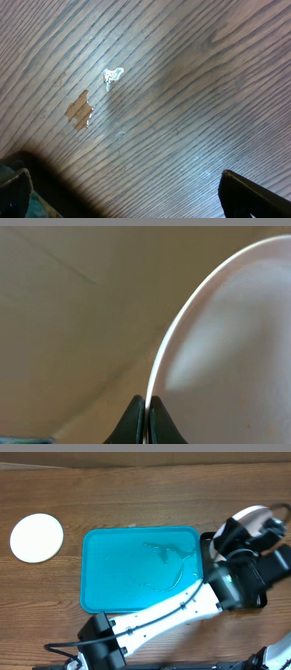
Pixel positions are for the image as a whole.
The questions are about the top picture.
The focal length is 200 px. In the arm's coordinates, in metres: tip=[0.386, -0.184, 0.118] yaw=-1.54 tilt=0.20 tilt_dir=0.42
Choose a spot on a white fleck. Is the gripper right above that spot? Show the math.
White fleck: at (112, 75)
Going straight down, the gripper lands at: (134, 113)
Gap right in the picture ≈ -0.022 m
Gap up in the picture ≈ 0.041 m
Picture right, in the arm's axes = (cos(yaw), sin(yaw)) = (cos(-1.54), sin(-1.54)) = (0.031, -1.000)
Picture up, in the arm's axes = (-sin(yaw), cos(yaw)) = (1.000, 0.031)
Move = gap right * picture right + gap up * picture up = -0.022 * (0.031, -1.000) + 0.041 * (1.000, 0.031) = (0.040, 0.023) m
Target = tip + move = (0.386, -0.184) + (0.040, 0.023) = (0.426, -0.161) m
Distance to move = sqrt(0.040^2 + 0.023^2) = 0.046 m
Lined up (within 0.02 m)? 0.046 >= 0.02, so no
